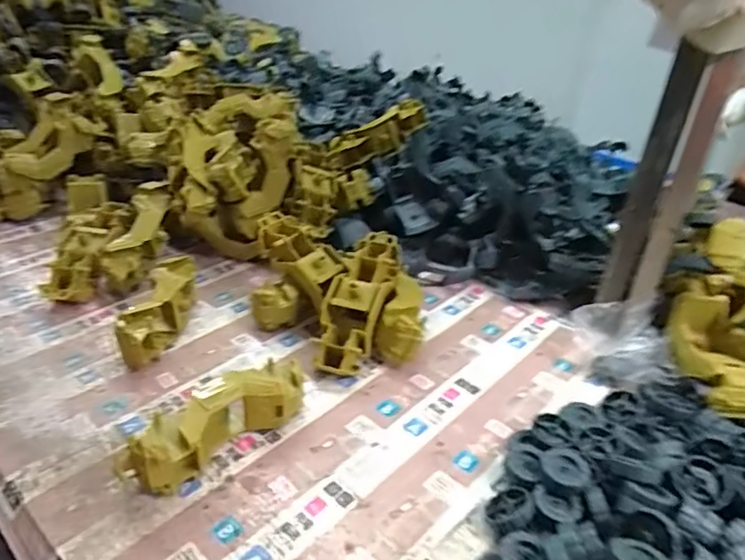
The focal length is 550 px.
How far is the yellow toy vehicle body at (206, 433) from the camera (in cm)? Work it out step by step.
Opposite edges: (118, 476), (299, 365)
True size ≈ 18.6 cm
Apparent size = sqrt((299 - 118)^2 + (476 - 365)^2) = 212 px
Distance = focal length * true size / apparent size = 550 * 18.6 / 212 = 48.3 cm
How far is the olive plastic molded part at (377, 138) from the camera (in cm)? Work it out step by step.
Opposite edges: (330, 164), (425, 112)
True size ≈ 16.7 cm
Apparent size = sqrt((425 - 330)^2 + (164 - 112)^2) = 108 px
Distance = focal length * true size / apparent size = 550 * 16.7 / 108 = 85.0 cm
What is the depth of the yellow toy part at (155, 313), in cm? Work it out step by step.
Opposite edges: (195, 264), (123, 359)
True size ≈ 13.9 cm
Apparent size = sqrt((195 - 123)^2 + (359 - 264)^2) = 119 px
Distance = focal length * true size / apparent size = 550 * 13.9 / 119 = 64.2 cm
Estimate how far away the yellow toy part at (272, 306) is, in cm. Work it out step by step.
Opposite edges: (276, 281), (275, 330)
True size ≈ 5.9 cm
Apparent size = sqrt((276 - 275)^2 + (330 - 281)^2) = 49 px
Distance = focal length * true size / apparent size = 550 * 5.9 / 49 = 66.2 cm
